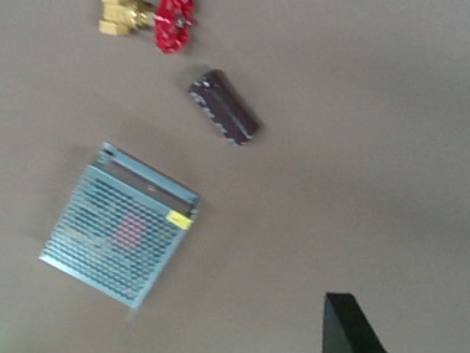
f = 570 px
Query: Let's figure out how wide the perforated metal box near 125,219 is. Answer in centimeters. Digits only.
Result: 9.9
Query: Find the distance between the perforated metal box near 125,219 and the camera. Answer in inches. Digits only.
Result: 19.4
